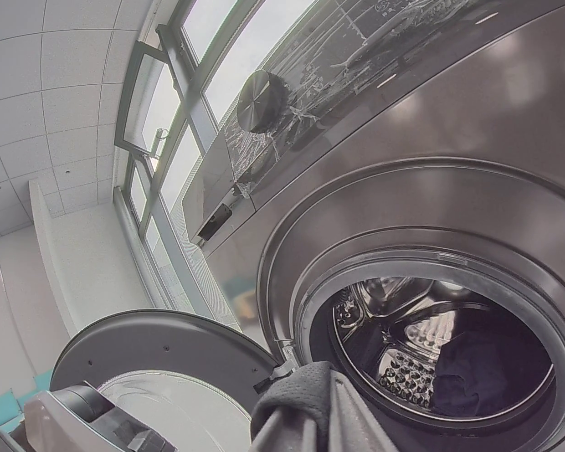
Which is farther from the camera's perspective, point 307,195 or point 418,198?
point 307,195

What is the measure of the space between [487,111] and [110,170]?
13.621 ft

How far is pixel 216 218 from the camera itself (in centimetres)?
33.7

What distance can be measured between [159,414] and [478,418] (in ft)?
1.450

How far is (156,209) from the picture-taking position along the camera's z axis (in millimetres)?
2765

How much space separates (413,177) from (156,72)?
266.2cm

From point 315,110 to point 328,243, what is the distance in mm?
120

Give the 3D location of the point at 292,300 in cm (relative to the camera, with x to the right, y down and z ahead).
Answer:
(1.1, 9.4, 28.9)

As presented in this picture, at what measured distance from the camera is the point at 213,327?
319 mm

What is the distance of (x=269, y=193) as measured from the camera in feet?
0.809

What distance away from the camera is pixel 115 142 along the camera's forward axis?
8.428 ft

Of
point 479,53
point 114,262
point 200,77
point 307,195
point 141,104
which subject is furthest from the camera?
point 114,262

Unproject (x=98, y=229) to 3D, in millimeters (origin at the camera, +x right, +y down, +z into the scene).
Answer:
(-2955, -2, 3324)

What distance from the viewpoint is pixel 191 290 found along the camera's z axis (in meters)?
2.639

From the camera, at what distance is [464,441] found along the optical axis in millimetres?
182

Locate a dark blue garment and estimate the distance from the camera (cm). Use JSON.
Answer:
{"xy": [476, 373], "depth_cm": 25.4}

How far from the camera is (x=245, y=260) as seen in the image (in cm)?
32.3

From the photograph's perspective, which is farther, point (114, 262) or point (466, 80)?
point (114, 262)
